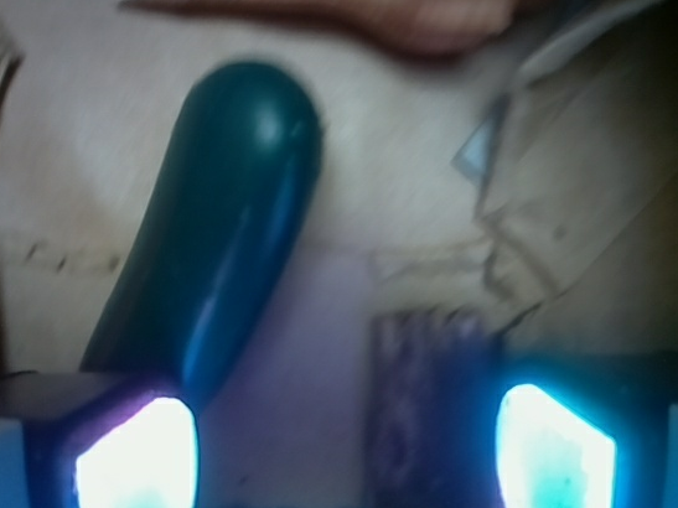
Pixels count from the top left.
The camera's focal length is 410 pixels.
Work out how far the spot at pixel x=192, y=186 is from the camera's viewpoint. about 6 centimetres
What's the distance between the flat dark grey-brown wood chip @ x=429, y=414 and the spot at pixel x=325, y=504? about 3 centimetres
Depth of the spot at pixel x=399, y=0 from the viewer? about 7 centimetres
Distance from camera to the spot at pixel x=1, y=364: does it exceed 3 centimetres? yes
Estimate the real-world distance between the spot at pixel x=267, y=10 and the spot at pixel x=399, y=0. about 3 centimetres
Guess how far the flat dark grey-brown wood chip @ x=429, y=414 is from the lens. about 9 centimetres
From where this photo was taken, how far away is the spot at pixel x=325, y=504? about 9 centimetres
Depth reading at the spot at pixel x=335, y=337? about 9 centimetres
